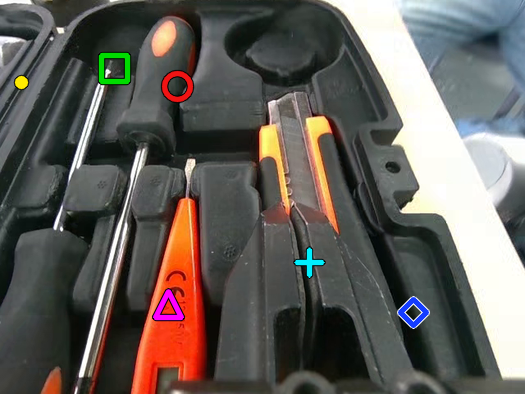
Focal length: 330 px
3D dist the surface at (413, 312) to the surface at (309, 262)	4.0 cm
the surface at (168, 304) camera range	8.9 cm
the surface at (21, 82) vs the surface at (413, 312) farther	the surface at (21, 82)
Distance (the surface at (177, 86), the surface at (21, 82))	6.5 cm
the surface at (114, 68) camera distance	16.1 cm
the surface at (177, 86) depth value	14.0 cm
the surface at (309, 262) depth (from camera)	6.6 cm
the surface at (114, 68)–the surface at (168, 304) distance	12.8 cm
